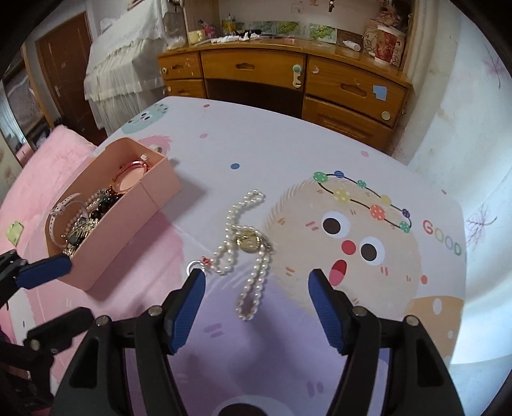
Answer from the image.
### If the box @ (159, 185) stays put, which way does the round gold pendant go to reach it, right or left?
left

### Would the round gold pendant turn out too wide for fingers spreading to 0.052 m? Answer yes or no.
no

